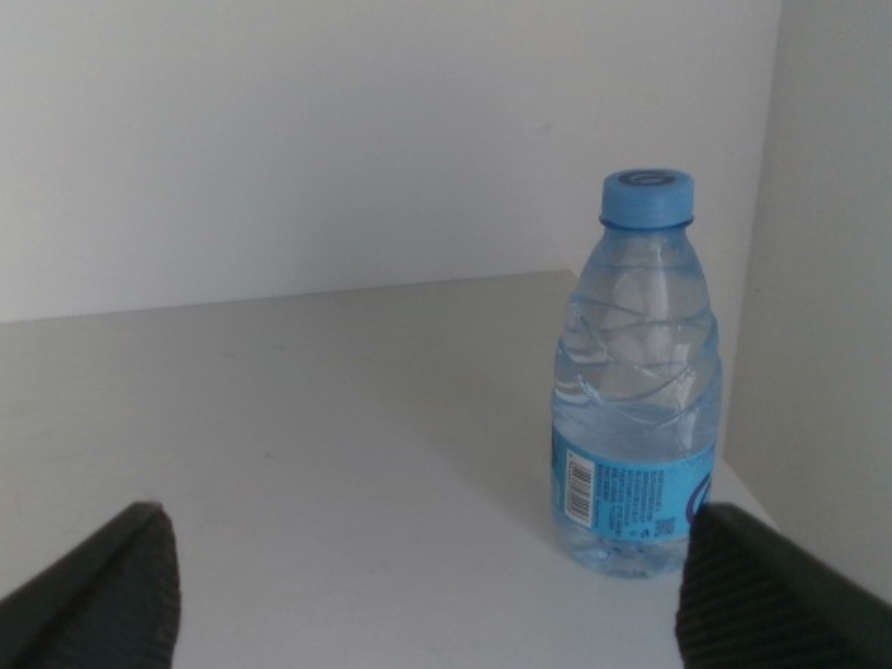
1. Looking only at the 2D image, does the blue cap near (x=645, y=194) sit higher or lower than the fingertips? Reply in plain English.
In the 2D image, the blue cap near (x=645, y=194) appears higher than the fingertips.
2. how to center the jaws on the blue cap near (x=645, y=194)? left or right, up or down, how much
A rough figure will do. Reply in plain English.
Needs 0.08 metres to the right and 0.01 metres up to point at the blue cap near (x=645, y=194).
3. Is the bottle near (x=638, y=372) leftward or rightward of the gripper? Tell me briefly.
Easy: right.
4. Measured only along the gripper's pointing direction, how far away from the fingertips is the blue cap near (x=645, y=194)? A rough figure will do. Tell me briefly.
0.20 metres forward.
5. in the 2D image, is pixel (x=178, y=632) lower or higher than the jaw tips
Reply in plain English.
In the 2D image, pixel (x=178, y=632) appears lower than the jaw tips.
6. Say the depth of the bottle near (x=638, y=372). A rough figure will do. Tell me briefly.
Looks like 0.32 metres.
